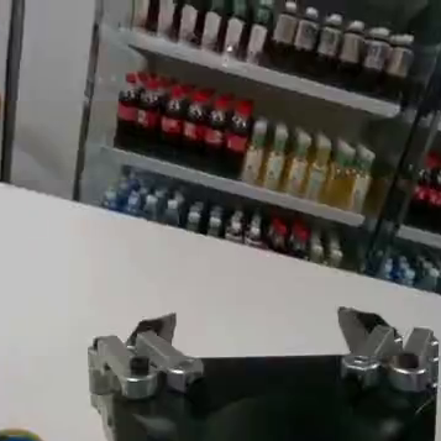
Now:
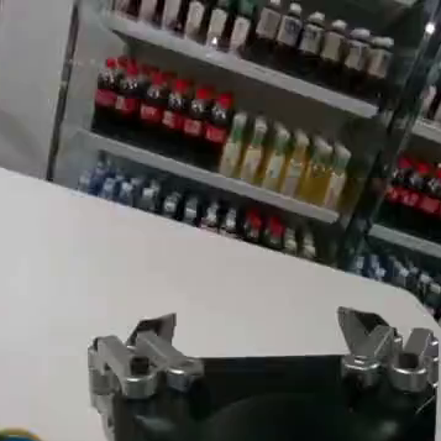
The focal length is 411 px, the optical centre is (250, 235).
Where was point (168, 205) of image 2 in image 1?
[192, 215]
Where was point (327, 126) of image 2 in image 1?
[349, 128]
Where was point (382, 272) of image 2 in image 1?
[412, 273]
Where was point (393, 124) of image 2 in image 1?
[417, 122]
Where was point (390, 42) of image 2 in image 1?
[410, 39]
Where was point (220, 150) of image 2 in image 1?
[242, 158]
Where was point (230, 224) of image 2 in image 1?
[254, 231]
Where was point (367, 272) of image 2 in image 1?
[396, 274]
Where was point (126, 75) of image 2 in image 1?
[146, 90]
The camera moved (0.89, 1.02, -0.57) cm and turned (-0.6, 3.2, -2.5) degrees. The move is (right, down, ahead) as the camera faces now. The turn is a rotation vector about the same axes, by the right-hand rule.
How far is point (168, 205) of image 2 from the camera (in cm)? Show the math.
Match in image 1: (192, 215)
Lens distortion: small
Corrected for the turn = (192, 215) rotated by (0.6, -3.2, 2.5) degrees = (169, 207)
Shift in y = 207 - 205 = 2 px, too small to triangulate
Depth ≈ 139.4 cm
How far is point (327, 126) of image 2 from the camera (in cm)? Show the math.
Match in image 1: (349, 128)
Lens distortion: small
Corrected for the turn = (349, 128) rotated by (0.6, -3.2, 2.5) degrees = (330, 129)
Shift in x = 330 - 327 = 3 px, too small to triangulate
Depth ≈ 165.7 cm
